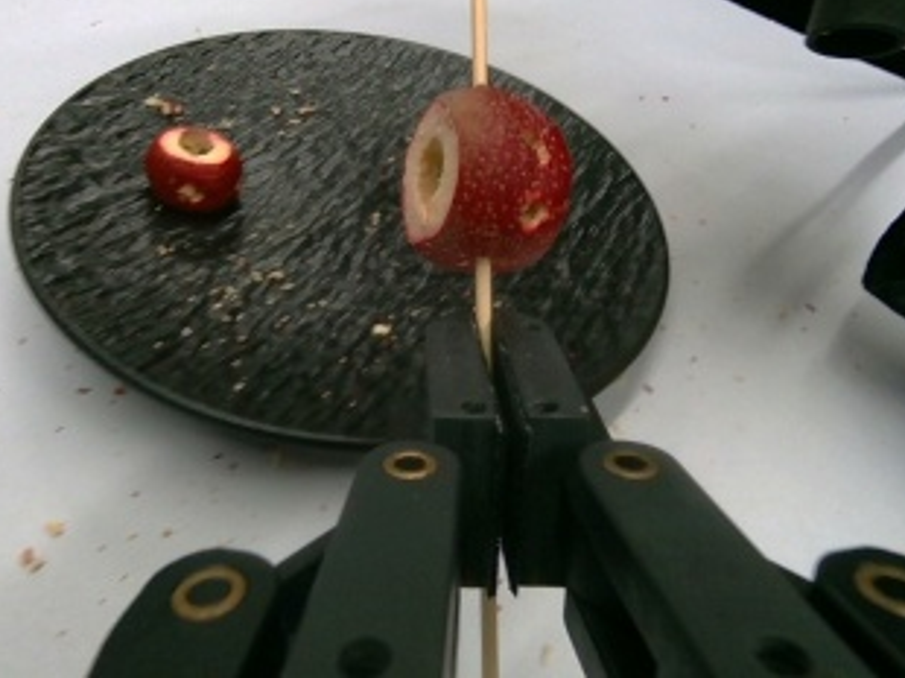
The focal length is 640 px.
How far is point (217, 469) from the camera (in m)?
0.160
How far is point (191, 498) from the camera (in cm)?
15.4
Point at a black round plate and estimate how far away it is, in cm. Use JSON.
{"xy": [255, 308], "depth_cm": 18.0}
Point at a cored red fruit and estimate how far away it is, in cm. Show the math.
Pixel: (488, 159)
Edges: (487, 89), (487, 258)
Size in the image = 258 − 89 = 169 px
Physical size ≈ 2.2 cm
Depth = focal length × physical size / size in the image = 640 × 2.2 / 169 = 8.3 cm
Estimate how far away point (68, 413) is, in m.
0.163
